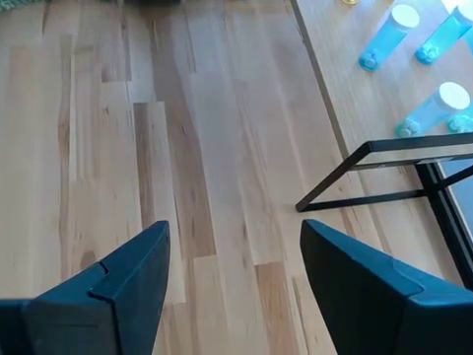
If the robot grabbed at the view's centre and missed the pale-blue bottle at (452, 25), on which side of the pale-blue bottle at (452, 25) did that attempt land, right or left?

Left

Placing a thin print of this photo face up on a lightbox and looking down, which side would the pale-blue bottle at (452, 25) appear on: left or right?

Right

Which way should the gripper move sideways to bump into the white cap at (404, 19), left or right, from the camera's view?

Right

